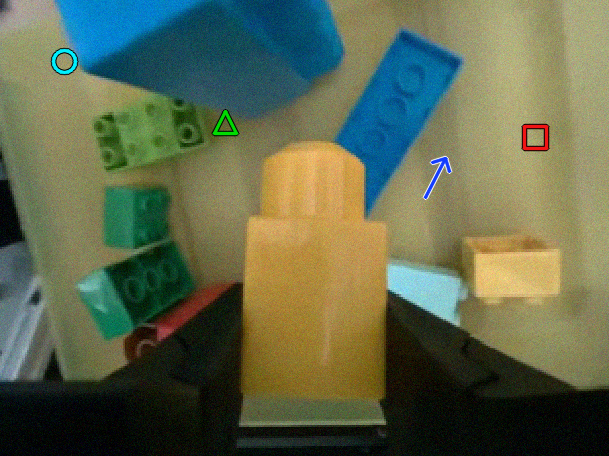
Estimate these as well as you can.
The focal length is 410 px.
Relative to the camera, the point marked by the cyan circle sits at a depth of 0.234 m.
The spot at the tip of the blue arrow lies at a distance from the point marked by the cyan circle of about 0.223 m.
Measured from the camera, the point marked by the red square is 0.199 m away.
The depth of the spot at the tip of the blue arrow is 0.207 m.
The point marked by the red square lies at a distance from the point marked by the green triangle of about 0.152 m.
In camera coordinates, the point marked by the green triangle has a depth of 0.223 m.
